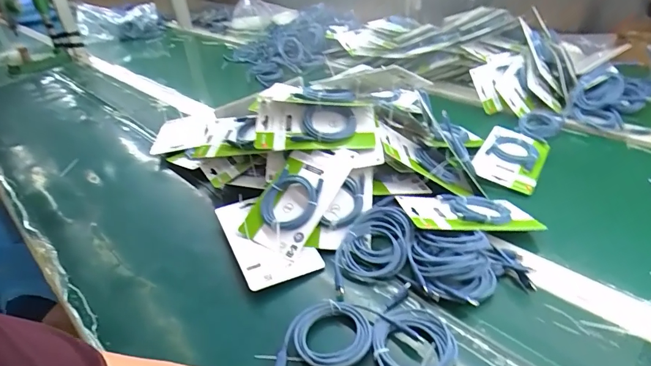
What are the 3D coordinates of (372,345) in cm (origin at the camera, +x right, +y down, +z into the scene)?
(4.9, 16.7, 41.9)

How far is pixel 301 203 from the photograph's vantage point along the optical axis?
571mm

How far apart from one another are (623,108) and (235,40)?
4.056ft

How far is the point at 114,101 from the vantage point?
1109mm

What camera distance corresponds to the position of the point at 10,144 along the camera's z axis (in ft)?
3.417

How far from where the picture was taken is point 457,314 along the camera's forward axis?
467mm

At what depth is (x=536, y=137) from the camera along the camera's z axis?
77.4 centimetres

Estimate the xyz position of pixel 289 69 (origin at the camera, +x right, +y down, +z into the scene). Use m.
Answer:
(-0.114, -0.357, 1.284)

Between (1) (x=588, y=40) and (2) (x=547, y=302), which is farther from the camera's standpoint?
(1) (x=588, y=40)

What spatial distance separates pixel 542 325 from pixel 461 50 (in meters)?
0.703

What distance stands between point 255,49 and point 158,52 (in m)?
0.484

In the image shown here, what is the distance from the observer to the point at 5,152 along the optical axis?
3.194ft

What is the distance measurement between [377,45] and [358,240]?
0.754m

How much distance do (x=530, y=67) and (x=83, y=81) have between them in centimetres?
126.1

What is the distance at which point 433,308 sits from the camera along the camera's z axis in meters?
0.467

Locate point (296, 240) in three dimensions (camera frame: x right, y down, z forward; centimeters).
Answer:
(-3.9, 7.6, 54.6)

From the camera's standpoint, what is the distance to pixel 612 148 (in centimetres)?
75.1

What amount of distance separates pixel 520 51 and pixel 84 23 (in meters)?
1.726

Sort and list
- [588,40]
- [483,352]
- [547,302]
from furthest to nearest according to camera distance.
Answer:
[588,40] > [547,302] > [483,352]

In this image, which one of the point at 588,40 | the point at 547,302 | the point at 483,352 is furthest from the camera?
the point at 588,40

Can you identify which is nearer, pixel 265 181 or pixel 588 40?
pixel 265 181

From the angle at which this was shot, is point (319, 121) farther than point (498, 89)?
No

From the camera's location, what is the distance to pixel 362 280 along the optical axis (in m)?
0.513
